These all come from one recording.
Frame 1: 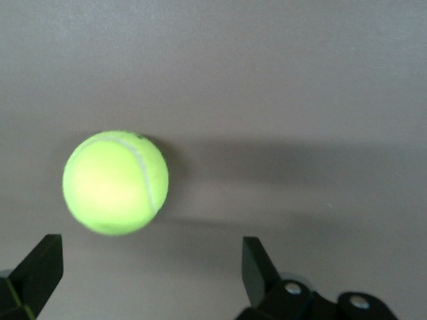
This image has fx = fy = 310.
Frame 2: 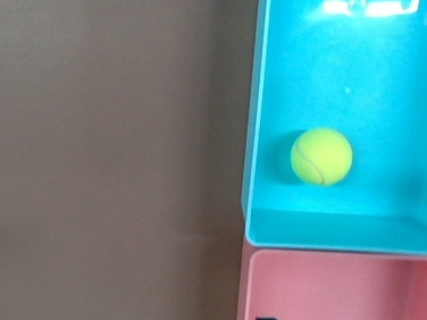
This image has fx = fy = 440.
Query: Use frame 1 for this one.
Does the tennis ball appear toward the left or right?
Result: left
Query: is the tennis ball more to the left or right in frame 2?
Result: right
